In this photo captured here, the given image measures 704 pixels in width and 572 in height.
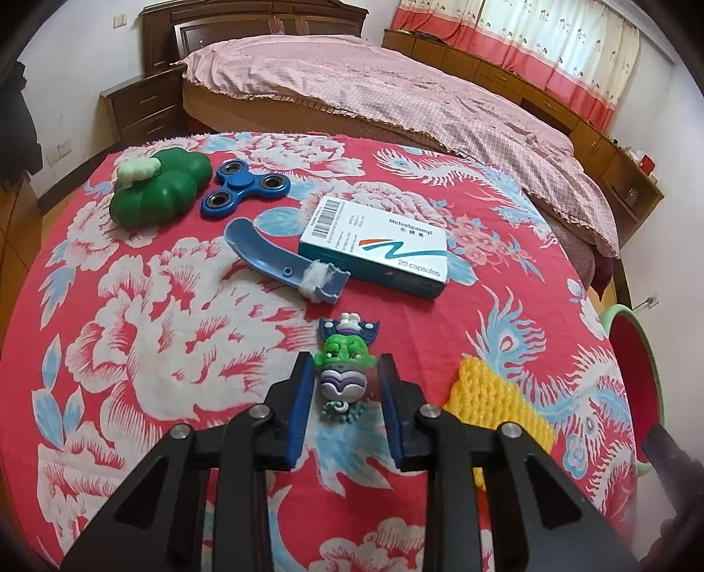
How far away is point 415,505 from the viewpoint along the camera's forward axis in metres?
0.10

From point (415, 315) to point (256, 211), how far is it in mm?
132

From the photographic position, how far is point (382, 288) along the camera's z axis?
0.16m

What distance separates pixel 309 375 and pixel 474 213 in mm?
217

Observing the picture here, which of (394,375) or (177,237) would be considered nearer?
(394,375)

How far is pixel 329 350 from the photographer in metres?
0.12

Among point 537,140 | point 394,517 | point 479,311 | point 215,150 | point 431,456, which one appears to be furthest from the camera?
point 537,140

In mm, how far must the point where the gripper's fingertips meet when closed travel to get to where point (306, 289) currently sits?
43

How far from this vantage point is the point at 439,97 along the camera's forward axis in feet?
2.61

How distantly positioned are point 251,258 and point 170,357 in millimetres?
72

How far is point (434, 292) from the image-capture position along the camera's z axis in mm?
156

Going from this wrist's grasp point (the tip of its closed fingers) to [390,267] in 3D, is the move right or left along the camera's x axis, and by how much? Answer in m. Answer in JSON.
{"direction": "right", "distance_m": 0.023}

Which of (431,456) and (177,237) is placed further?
(177,237)

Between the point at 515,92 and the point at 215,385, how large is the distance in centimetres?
306.6

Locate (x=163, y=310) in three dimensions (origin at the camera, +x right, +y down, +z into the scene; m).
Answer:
(-0.107, 0.011, 0.129)

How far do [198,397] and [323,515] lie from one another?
8.0 centimetres

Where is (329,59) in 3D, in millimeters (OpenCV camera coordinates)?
(-98, -1187, 1003)

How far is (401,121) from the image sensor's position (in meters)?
0.59

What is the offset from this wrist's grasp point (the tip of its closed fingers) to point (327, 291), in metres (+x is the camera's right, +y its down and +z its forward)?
(-0.011, -0.035, 0.012)

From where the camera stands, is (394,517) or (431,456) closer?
(431,456)

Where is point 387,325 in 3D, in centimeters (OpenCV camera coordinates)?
(2.2, 1.9, 14.9)

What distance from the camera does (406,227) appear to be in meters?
0.17

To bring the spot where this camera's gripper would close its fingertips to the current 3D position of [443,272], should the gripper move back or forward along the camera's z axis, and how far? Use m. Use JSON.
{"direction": "forward", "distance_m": 0.021}

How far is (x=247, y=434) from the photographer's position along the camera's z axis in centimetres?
6.5

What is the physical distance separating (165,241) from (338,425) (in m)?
0.16

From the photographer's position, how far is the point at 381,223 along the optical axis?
0.546 ft

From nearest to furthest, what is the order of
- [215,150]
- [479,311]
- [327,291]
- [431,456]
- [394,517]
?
[431,456] < [394,517] < [327,291] < [479,311] < [215,150]
